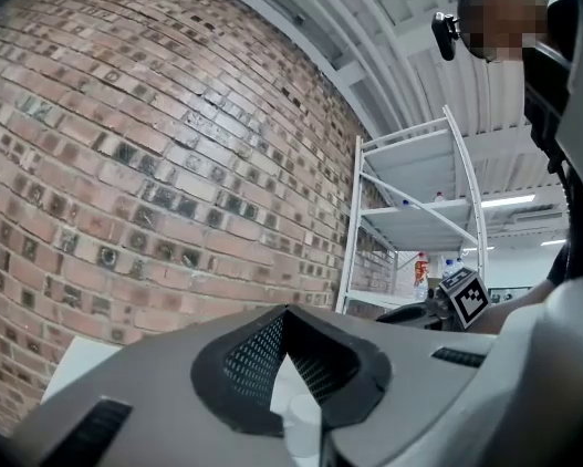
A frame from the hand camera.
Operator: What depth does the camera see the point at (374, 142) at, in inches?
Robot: The depth is 35.7 inches.
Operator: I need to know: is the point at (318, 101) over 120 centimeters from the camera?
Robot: No.
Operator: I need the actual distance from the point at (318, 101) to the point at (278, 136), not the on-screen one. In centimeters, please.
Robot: approx 48.4 centimeters
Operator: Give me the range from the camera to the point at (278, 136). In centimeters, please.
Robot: That's 60.1 centimeters.
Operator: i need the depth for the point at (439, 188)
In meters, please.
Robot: Approximately 1.043 meters.
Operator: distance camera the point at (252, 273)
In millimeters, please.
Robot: 524 millimeters.
